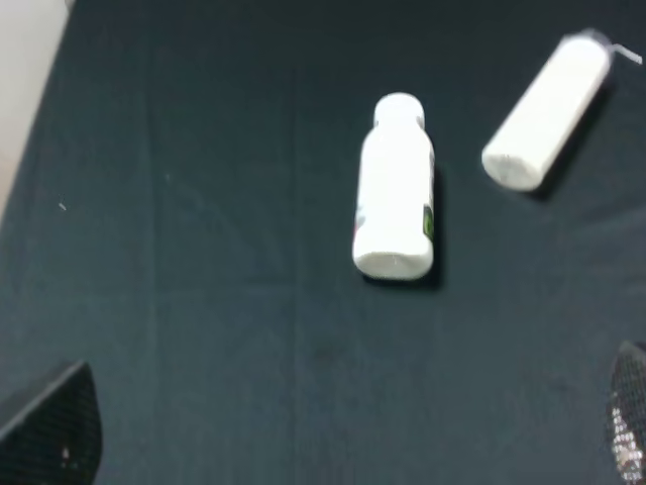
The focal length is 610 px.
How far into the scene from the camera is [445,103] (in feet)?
1.837

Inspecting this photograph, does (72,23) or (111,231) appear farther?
(72,23)

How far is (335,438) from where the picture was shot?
39.9 cm

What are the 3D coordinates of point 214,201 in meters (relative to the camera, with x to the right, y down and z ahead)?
(-0.088, -0.031, 0.502)

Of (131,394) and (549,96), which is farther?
(549,96)

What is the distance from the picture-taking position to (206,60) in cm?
59.2

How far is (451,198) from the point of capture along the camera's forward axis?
1.647 feet

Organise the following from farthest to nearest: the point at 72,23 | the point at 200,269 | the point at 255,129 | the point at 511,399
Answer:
the point at 72,23 > the point at 255,129 > the point at 200,269 > the point at 511,399

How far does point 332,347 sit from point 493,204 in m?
0.180

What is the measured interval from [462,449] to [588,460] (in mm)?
79

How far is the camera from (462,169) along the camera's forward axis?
20.40 inches

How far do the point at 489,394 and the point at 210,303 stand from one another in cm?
20.5

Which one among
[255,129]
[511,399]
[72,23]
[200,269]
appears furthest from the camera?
[72,23]

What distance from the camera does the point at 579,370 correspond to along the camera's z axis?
1.386 ft

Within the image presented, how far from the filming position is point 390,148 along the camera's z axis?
18.46 inches

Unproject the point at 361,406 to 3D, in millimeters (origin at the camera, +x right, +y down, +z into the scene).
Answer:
(26, 111, 410)

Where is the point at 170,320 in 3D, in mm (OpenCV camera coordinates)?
(-110, 59, 444)

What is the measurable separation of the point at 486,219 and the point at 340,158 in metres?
0.132

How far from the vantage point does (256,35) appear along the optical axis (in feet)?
2.000

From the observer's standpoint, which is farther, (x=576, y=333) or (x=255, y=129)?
(x=255, y=129)

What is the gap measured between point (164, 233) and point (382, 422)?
22.1 centimetres

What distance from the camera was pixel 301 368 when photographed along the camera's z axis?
42.4cm

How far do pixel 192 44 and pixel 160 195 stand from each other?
0.182 metres
